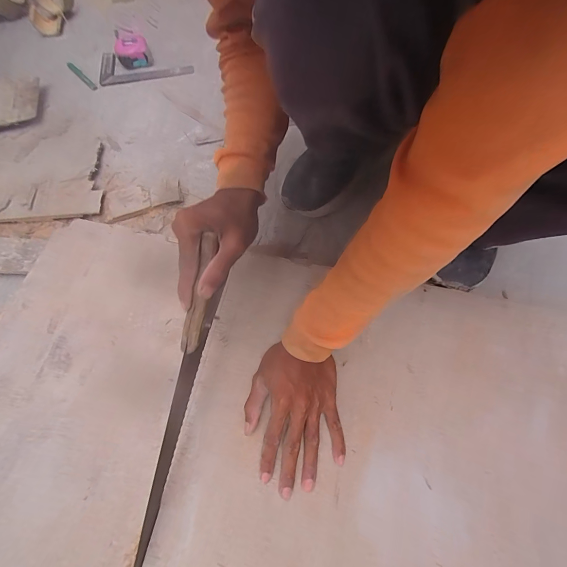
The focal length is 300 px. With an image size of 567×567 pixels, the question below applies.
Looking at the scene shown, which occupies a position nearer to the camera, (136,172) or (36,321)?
(36,321)

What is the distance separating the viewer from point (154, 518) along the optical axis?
1.083 feet

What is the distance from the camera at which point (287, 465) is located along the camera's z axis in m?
0.345

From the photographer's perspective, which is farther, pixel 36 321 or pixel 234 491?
pixel 36 321

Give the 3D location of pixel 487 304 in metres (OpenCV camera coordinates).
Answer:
(0.292, 0.030, 0.437)

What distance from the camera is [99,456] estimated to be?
1.174 ft

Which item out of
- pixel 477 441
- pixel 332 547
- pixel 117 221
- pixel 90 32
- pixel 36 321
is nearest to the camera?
pixel 332 547

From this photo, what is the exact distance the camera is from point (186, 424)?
373 millimetres

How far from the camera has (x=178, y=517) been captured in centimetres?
33.5

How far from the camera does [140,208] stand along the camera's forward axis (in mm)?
561

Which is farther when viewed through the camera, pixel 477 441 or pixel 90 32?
pixel 90 32

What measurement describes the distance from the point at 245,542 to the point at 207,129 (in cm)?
70.3

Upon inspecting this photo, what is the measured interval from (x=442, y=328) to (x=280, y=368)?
0.235m

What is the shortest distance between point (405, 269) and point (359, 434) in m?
0.240

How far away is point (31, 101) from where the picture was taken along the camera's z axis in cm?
65.9

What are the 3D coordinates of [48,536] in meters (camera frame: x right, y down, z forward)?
(-0.251, 0.269, 0.325)

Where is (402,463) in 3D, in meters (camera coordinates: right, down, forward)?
(0.143, 0.216, 0.365)

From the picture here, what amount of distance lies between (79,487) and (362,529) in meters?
0.319

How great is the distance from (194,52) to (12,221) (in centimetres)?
55.5

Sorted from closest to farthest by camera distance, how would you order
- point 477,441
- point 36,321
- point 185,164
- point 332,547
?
point 332,547 < point 477,441 < point 36,321 < point 185,164

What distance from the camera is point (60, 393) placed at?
38.6 cm

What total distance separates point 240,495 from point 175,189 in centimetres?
50.6

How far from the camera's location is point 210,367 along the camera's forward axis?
40.2cm
